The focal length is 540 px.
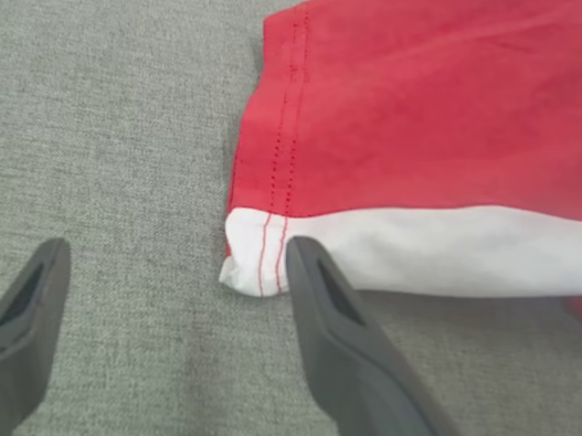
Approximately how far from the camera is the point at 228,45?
23.8cm

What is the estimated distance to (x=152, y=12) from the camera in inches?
9.28

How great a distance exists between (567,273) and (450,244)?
0.033 metres

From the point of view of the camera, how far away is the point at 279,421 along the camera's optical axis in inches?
5.62

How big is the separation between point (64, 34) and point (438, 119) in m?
0.143

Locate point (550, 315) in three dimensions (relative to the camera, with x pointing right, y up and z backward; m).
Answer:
(0.089, -0.034, -0.206)

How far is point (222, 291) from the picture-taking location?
157 mm

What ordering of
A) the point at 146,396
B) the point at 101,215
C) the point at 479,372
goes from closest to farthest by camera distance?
1. the point at 146,396
2. the point at 101,215
3. the point at 479,372

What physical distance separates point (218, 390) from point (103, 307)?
1.51 inches

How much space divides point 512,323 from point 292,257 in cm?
11.8

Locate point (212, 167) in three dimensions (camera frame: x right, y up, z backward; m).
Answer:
(-0.027, 0.018, -0.186)

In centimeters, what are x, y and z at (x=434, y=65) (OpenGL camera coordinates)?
(4.8, 5.2, -19.7)

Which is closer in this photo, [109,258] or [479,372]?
[109,258]

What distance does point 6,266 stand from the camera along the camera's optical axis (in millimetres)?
134

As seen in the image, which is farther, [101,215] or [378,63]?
[378,63]

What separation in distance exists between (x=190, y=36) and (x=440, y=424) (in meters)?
0.202

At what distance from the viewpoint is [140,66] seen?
0.204m

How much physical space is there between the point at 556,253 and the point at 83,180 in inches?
5.47

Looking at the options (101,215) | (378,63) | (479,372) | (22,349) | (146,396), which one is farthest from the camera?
(378,63)

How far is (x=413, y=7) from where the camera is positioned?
0.701ft

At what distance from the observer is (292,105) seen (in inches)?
7.92

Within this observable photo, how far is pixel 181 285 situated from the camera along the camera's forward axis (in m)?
0.153

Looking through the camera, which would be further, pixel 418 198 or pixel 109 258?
pixel 418 198
